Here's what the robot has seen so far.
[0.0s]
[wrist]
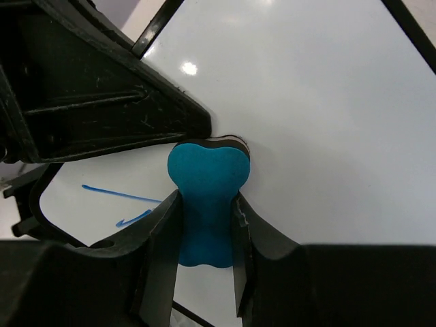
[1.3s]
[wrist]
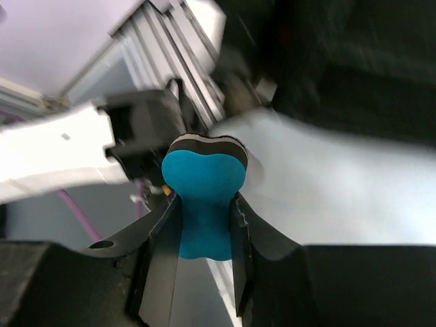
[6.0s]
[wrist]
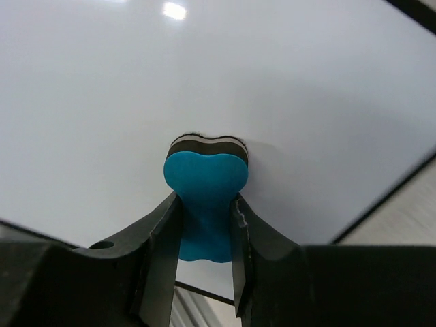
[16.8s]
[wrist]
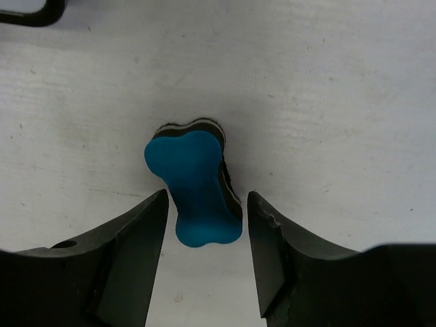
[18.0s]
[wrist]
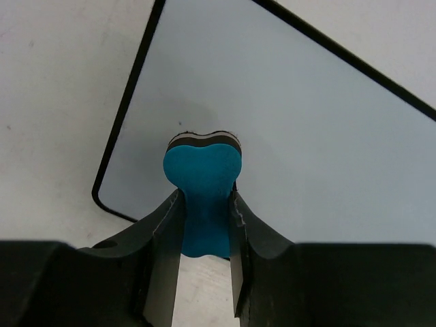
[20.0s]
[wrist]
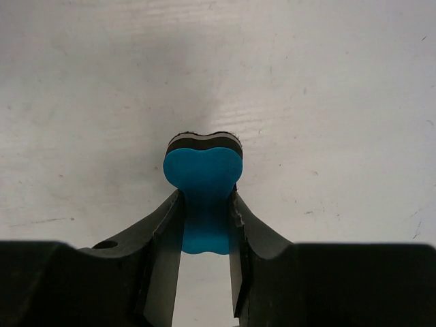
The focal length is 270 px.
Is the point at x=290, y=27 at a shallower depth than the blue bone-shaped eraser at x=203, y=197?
No.
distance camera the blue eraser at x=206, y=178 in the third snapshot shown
Approx. 12.2 cm.
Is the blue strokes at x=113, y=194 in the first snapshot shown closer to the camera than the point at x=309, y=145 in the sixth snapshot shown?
Yes.
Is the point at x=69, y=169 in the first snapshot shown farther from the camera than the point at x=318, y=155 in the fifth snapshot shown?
No.
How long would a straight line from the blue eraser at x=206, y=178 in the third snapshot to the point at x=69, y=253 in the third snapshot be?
Approx. 8.5 cm.
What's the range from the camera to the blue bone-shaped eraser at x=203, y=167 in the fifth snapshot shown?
Approx. 12.7 cm.
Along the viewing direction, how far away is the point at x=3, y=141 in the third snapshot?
Approx. 15.6 cm.
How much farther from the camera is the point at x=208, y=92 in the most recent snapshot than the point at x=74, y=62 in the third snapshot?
4.3 cm.
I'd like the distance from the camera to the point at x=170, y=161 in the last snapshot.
Approx. 12.5 cm.
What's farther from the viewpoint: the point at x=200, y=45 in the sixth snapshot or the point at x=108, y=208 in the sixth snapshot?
The point at x=108, y=208 in the sixth snapshot.
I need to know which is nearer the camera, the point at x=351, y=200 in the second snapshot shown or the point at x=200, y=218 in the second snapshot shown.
The point at x=200, y=218 in the second snapshot shown.
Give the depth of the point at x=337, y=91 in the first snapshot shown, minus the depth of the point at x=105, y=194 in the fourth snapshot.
-3.7 cm.
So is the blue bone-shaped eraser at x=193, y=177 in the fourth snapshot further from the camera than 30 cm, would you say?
No.
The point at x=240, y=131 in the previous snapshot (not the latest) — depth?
Approx. 18.7 cm.
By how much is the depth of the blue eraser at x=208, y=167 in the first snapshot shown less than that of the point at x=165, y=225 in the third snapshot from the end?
2.6 cm.
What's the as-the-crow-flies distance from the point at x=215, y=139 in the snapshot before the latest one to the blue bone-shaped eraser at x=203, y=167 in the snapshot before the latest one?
Approx. 1.5 cm.
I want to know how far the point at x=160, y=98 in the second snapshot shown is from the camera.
Approx. 24.7 cm.
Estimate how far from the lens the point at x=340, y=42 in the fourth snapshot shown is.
Approx. 11.9 cm.
